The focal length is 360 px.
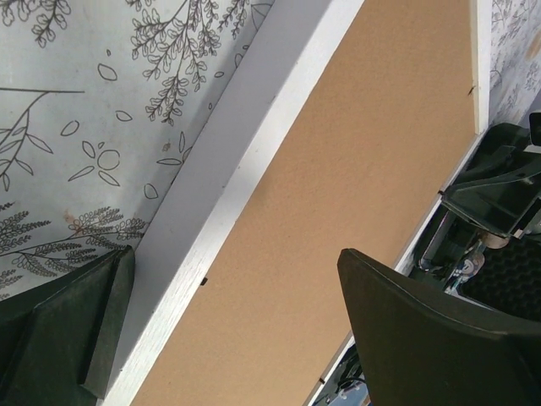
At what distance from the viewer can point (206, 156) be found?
5.64 inches

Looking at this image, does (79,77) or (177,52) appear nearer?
(79,77)

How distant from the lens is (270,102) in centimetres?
13.7

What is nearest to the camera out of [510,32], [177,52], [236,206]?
[177,52]

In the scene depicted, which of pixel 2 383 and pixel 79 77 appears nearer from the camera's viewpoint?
pixel 2 383

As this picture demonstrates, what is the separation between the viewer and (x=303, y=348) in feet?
1.069

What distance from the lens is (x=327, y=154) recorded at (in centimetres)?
20.3

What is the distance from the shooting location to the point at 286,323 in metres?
0.270

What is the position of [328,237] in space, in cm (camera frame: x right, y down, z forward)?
(3.9, 2.4, 25.4)

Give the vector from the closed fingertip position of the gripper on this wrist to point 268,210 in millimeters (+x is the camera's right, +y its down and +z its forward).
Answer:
(13, -17, 34)

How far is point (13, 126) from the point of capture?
95 mm

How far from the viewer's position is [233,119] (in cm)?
14.2

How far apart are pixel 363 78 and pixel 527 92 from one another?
1.883 ft

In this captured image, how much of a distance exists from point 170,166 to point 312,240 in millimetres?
122

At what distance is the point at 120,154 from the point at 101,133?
0.035ft

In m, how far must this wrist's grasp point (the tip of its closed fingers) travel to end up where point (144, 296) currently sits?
0.041

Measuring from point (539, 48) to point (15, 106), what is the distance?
65.7 centimetres

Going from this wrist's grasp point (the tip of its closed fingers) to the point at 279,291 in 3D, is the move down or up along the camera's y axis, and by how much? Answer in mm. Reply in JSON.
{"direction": "down", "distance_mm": 37}

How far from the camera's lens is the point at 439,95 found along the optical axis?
0.298 m

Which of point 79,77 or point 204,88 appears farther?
point 204,88

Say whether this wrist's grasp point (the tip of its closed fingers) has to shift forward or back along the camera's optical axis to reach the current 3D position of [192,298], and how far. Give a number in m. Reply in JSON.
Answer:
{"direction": "forward", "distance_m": 0.019}

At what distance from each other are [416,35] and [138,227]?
0.633ft

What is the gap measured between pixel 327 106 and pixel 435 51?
12.2 cm

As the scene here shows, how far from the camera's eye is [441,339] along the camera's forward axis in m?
0.077

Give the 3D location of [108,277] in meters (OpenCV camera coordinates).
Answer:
(-0.055, 0.025, 0.118)

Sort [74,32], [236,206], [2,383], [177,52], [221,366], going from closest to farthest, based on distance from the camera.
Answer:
[2,383] → [74,32] → [177,52] → [236,206] → [221,366]

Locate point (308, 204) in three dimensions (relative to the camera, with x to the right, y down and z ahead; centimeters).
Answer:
(2.1, 0.1, 21.1)
